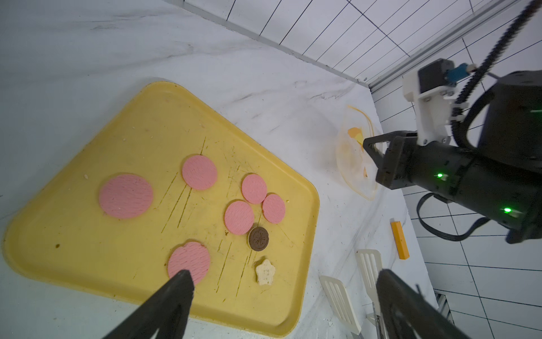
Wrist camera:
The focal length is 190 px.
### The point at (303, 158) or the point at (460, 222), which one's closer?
the point at (303, 158)

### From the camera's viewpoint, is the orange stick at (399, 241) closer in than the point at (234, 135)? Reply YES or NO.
NO

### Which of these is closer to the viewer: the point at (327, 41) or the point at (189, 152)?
the point at (189, 152)

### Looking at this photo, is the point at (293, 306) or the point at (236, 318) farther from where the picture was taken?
the point at (293, 306)

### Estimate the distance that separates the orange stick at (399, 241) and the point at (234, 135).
approximately 52.3 centimetres

